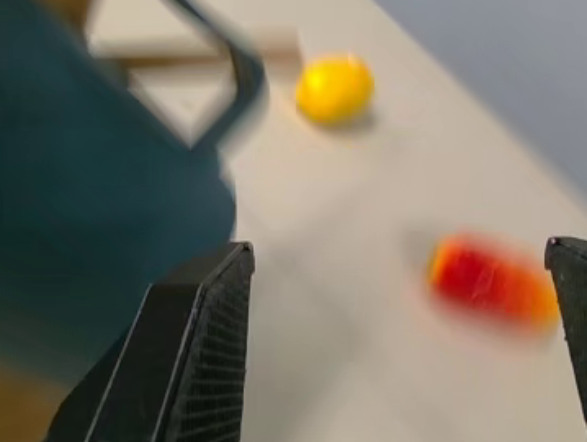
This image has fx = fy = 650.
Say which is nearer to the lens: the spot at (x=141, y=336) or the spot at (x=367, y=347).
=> the spot at (x=141, y=336)
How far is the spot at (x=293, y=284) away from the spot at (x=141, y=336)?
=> about 30.4 cm
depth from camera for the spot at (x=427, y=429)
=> about 33.4 cm
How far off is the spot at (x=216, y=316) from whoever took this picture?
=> about 7.8 cm
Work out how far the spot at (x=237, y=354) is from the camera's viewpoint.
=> about 8.9 cm
